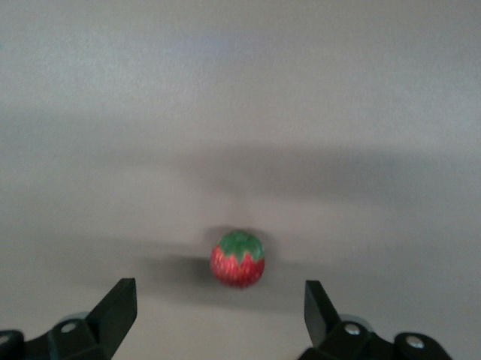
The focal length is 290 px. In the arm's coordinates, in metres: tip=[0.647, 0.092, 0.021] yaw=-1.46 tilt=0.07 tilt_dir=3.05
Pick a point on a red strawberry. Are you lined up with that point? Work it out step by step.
Red strawberry: pixel (237, 255)
Where the gripper would land: (223, 286)
Offset right in the image ≈ 0.009 m
Offset up in the image ≈ 0.018 m
Image right, in the arm's axes = (cos(yaw), sin(yaw)) = (cos(-1.46), sin(-1.46)) = (0.111, -0.994)
Image up, in the arm's axes = (-sin(yaw), cos(yaw)) = (0.994, 0.111)
Move = offset right * image right + offset up * image up = 0.009 * (0.111, -0.994) + 0.018 * (0.994, 0.111) = (0.019, -0.007) m
New position = tip + move = (0.647, 0.092) + (0.019, -0.007) = (0.666, 0.085) m
Length of the move = sqrt(0.019^2 + (-0.007)^2) = 0.02025 m
Lined up (within 0.02 m)? 0.02025 >= 0.02, so no
